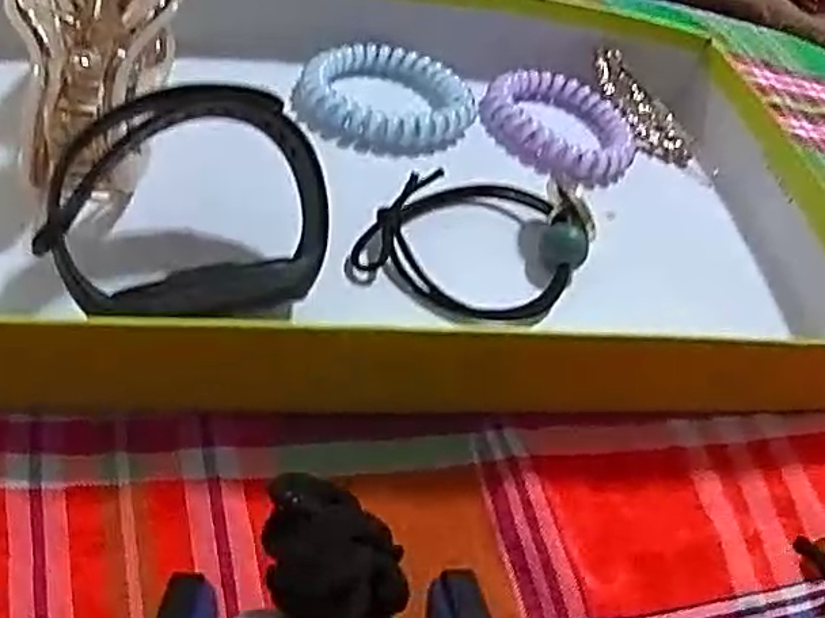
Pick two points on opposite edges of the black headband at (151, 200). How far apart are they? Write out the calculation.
Actual size ~ 6.4 cm
Opposite edges: (46, 200), (327, 200)
Size in the image = 327 - 46 = 281 px
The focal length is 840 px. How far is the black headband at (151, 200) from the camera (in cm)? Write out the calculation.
Depth = focal length * actual size / size in the image = 840 * 6.4 / 281 = 19.1 cm
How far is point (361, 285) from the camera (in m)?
0.206
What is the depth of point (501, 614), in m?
0.163
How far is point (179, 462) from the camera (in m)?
0.172
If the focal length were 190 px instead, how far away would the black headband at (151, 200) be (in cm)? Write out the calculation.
Depth = focal length * actual size / size in the image = 190 * 6.4 / 281 = 4.3 cm
